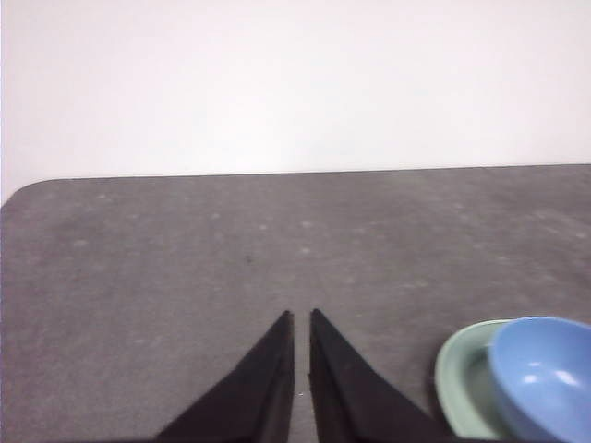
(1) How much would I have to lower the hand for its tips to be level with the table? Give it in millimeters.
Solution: The tips are 213 millimeters up.
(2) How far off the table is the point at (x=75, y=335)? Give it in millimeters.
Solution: It's 0 millimeters up.
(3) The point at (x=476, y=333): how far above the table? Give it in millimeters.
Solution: It's 22 millimeters up.
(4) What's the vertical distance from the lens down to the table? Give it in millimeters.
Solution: The camera is at 298 millimeters.
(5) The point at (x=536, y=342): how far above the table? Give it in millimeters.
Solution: Its height is 38 millimeters.
